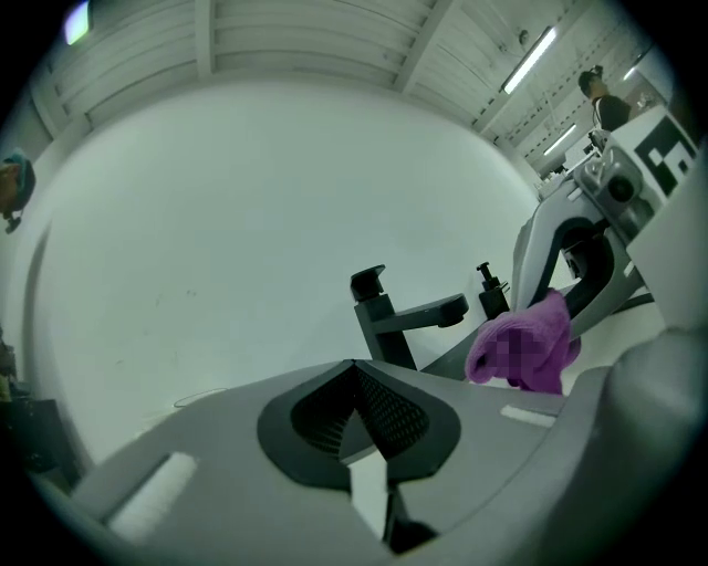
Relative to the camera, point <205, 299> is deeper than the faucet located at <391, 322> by 36 millimetres.
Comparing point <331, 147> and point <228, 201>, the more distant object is point <331, 147>.
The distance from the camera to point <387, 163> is 438 millimetres.
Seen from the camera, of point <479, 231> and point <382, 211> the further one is point <479, 231>.
